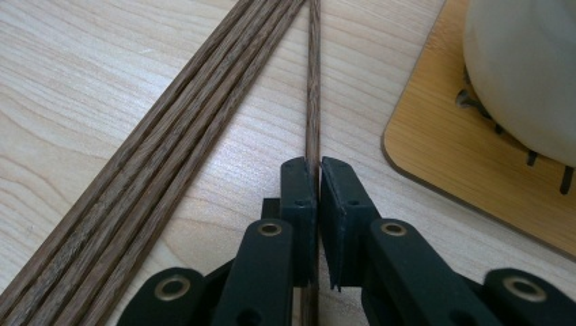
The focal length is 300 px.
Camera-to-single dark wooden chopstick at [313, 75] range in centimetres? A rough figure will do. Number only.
13
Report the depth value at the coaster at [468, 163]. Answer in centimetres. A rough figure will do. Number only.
12
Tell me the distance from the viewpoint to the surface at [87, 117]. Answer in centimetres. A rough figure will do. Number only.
12
